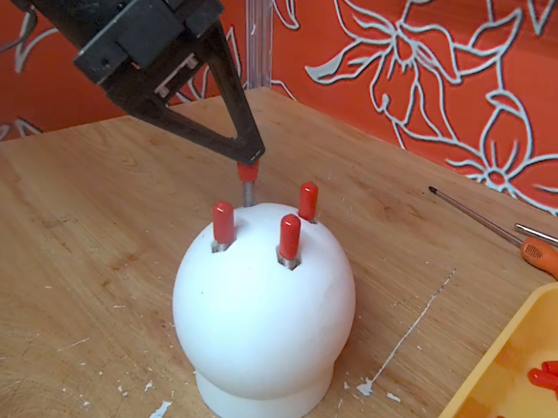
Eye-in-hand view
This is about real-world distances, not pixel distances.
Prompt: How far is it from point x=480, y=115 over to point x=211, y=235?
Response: Approx. 47.2 centimeters.

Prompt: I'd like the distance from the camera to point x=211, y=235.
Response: Approx. 28.7 centimeters.

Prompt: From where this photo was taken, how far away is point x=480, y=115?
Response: Approx. 60.2 centimeters.

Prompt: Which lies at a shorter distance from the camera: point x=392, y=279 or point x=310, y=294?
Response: Point x=310, y=294.

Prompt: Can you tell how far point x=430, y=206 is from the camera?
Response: Approx. 54.4 centimeters.

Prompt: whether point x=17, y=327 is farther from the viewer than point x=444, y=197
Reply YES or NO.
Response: NO.

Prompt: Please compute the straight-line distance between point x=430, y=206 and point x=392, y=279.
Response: Approx. 15.5 centimeters.

